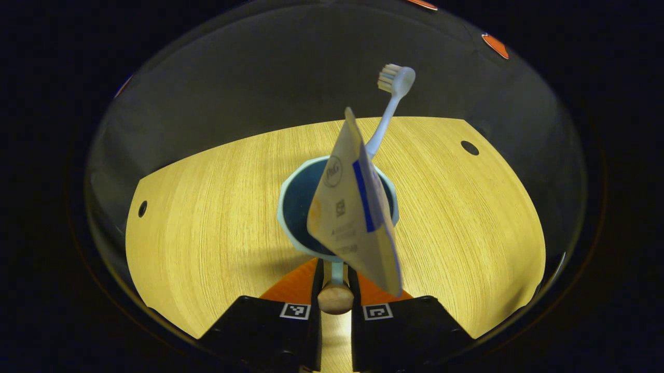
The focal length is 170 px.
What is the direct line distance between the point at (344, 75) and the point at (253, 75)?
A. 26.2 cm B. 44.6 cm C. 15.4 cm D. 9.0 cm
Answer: C. 15.4 cm
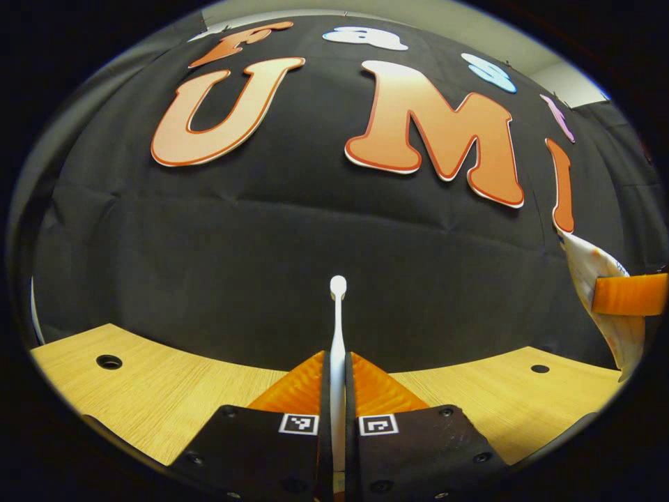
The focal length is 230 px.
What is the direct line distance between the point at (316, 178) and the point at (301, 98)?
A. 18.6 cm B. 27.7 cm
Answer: A. 18.6 cm
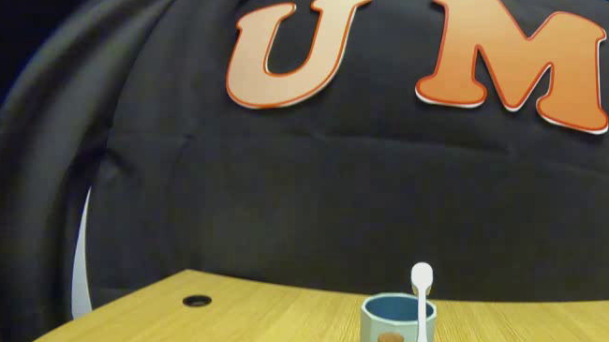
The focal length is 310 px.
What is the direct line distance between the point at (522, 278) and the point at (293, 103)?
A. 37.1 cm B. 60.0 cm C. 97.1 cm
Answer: B. 60.0 cm
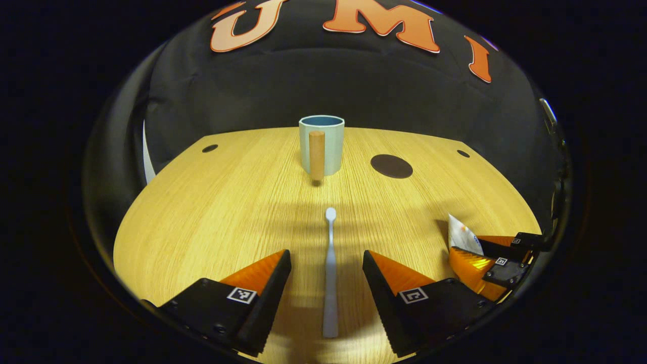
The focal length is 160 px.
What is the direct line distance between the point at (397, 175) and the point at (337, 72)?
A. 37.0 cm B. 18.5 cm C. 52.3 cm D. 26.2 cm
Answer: A. 37.0 cm
